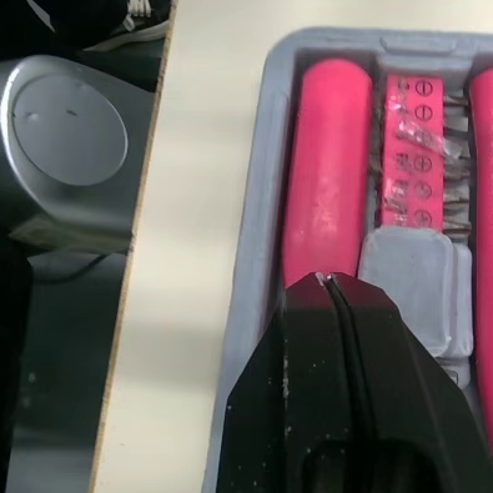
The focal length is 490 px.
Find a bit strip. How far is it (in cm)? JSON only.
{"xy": [410, 152], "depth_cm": 12.5}
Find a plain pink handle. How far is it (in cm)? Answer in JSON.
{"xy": [325, 159], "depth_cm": 12.3}
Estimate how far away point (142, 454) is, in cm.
12.2
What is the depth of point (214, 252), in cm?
13.5
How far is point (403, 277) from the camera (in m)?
0.111
